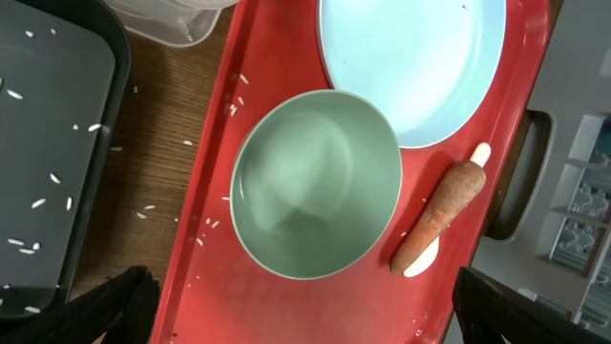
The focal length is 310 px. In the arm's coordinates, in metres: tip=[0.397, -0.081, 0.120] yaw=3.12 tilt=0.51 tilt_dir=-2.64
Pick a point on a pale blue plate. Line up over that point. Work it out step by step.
Pale blue plate: pixel (410, 51)
Where the gripper would land: (230, 199)
Offset right in the image ≈ 0.156 m
Offset up in the image ≈ 0.099 m
Image right, in the arm's axes = (cos(yaw), sin(yaw)) = (cos(3.12), sin(3.12)) = (-1.000, 0.022)
Image up, in the arm's axes = (-sin(yaw), cos(yaw)) = (-0.022, -1.000)
Move = offset right * image right + offset up * image up = 0.156 * (-1.000, 0.022) + 0.099 * (-0.022, -1.000) = (-0.158, -0.096) m
Goal = tip + move = (0.397, -0.081) + (-0.158, -0.096) = (0.239, -0.177) m
Length of the move = sqrt((-0.158)^2 + (-0.096)^2) = 0.185 m
Lined up before moving (within 0.02 m)? 0.185 >= 0.02, so no
